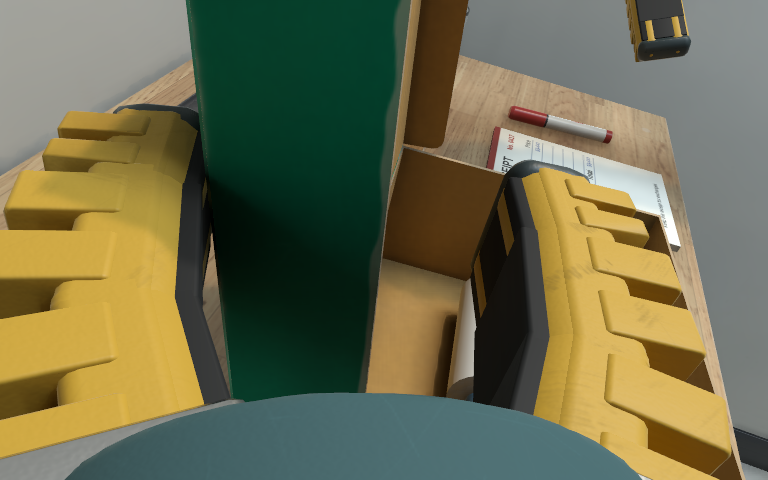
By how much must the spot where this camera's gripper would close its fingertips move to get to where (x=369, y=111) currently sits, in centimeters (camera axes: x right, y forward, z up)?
(0.4, -3.1, 1.6)

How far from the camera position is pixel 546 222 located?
4.10 inches

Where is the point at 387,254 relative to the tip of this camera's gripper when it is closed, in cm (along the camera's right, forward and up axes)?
(0.9, 38.2, -1.5)

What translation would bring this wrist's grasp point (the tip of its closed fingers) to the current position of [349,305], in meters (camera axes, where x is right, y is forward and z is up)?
(-0.001, -0.006, -0.015)

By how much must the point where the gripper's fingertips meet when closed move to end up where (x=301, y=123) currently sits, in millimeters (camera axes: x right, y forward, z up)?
(-7, -28, 15)

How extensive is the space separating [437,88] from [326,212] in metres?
0.33

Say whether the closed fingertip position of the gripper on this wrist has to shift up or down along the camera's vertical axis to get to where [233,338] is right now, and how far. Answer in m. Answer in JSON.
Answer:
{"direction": "down", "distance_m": 0.023}

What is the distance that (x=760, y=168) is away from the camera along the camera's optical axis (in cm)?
112.7

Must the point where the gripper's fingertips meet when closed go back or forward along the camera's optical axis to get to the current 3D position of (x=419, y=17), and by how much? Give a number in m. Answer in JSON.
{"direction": "forward", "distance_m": 0.262}

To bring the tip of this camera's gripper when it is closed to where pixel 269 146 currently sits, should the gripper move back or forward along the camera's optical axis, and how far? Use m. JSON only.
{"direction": "back", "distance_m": 0.024}

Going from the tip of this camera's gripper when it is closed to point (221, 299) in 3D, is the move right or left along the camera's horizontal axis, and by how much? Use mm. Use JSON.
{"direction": "left", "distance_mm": 27}

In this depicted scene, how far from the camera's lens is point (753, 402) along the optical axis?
1452 millimetres

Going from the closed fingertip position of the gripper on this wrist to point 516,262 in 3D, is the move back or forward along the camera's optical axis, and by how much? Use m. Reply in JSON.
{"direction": "back", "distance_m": 0.018}

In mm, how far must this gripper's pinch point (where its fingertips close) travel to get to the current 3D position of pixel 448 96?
311

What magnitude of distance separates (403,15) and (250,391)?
0.09 meters

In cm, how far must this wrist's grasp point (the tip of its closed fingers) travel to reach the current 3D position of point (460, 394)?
28.1

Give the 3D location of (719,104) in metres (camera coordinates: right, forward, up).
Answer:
(0.619, 1.082, 0.250)

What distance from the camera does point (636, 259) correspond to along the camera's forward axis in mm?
98

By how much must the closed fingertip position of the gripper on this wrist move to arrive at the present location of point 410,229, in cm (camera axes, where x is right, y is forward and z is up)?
(2.8, 36.1, 0.6)
